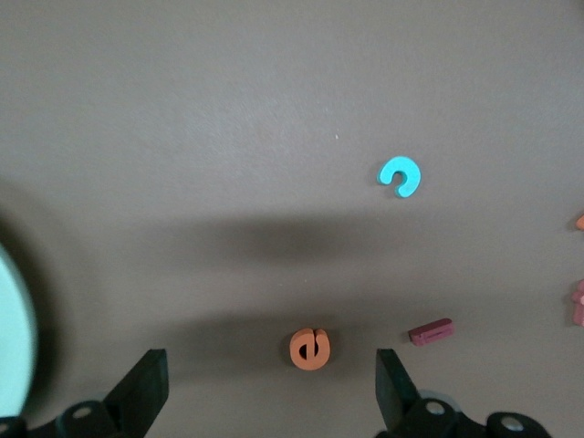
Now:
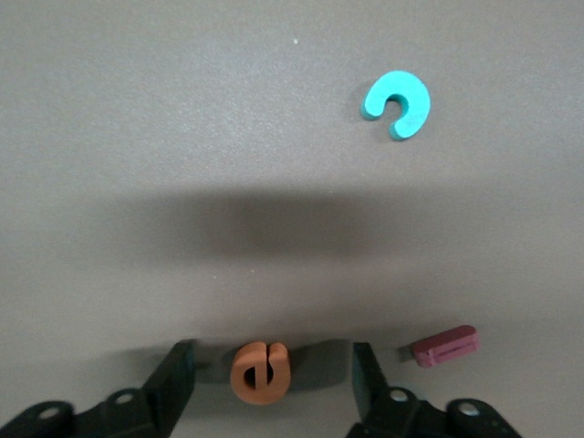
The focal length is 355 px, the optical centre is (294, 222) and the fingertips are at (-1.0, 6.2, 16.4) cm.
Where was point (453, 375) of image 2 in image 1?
[437, 352]
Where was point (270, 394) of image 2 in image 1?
[316, 363]
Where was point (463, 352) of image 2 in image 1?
[443, 336]
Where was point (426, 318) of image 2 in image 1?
[419, 312]
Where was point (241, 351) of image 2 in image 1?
[297, 334]
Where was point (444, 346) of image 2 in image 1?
[431, 331]
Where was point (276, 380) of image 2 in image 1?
[320, 353]
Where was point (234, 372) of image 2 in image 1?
[292, 347]
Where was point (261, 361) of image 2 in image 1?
[310, 341]
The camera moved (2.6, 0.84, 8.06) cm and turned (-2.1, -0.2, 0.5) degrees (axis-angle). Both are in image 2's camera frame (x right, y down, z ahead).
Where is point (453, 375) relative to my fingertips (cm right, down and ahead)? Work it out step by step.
Match in image 1: (437, 352)
Lens distortion: small
With the camera's turn undone = (437, 352) rotated by (2.1, 0.2, -0.5) degrees = (438, 336)
Shift in y = 336 - 375 = -39 px
Pixels from centre = 336 - 222 = 114 px
Depth = (focal length · move down - pixels from centre · move ahead) / shift = (355 · 0.84 - 114 · 8.06) / (-39) = (298.2 - 918.84) / (-39) = -620.64 / (-39) = 15.9 cm
Right of the camera = (x - centre x) · depth / focal length = (453 - 294) · 15.9 / 355 = 7.1 cm
Down from the camera = (y - centre y) · depth / focal length = (375 - 222) · 15.9 / 355 = 6.9 cm
Offset = (right, down, depth) - fingertips = (7.1, 6.9, 15.9) - (-1.0, 6.2, 16.4) = (8.1, 0.7, -0.5) cm
Would closing now pinch that exact spot? no
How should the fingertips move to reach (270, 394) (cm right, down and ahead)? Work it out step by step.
Match in image 1: (316, 363)
Lens distortion: small
With the camera's turn undone = (316, 363) rotated by (2.1, 0.2, -0.5) degrees = (318, 348)
Shift in x = 318 - 270 = 48 px
Pixels from centre = 318 - 294 = 24 px
Depth = (focal length · move right - pixels from centre · move ahead) / shift = (355 · 2.6 - 24 · 8.06) / 48 = (923 - 193.44) / 48 = 729.56 / 48 = 15.2 cm
Right of the camera = (x - centre x) · depth / focal length = (270 - 294) · 15.2 / 355 = -1.0 cm
Down from the camera = (y - centre y) · depth / focal length = (394 - 222) · 15.2 / 355 = 7.4 cm
Offset = (right, down, depth) - fingertips = (-1.0, 7.4, 15.2) - (-1.0, 6.2, 16.4) = (0.0, 1.2, -1.2) cm
Would closing now pinch that exact spot? maybe
